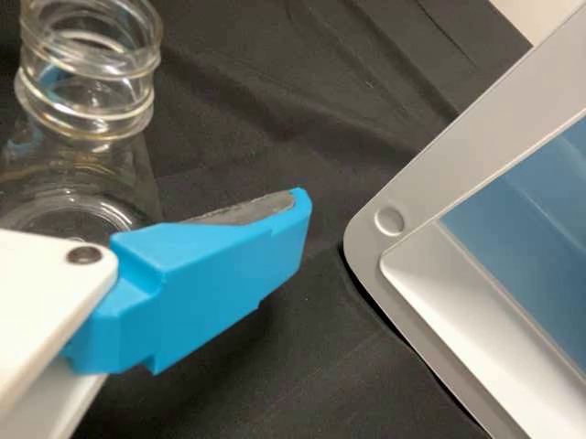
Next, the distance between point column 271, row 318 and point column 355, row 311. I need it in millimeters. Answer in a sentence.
Point column 271, row 318 and point column 355, row 311 sit about 53 mm from each other.

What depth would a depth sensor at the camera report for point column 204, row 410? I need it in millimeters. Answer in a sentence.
Point column 204, row 410 is at a depth of 170 mm.

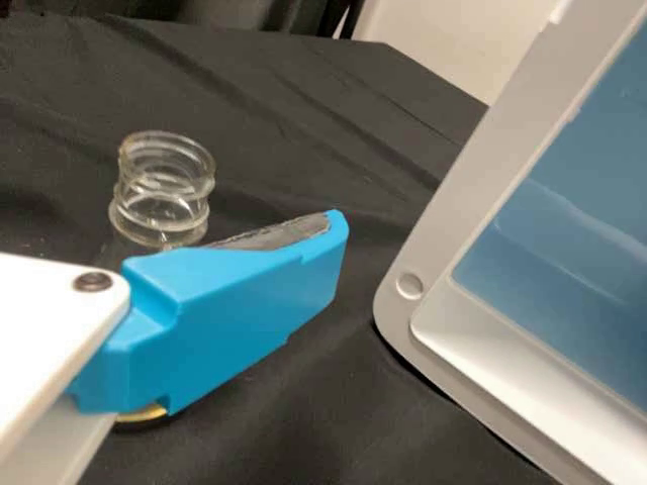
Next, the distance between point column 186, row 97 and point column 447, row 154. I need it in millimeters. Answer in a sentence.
Point column 186, row 97 and point column 447, row 154 sit about 312 mm from each other.

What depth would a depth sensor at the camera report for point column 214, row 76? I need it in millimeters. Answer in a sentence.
Point column 214, row 76 is at a depth of 503 mm.

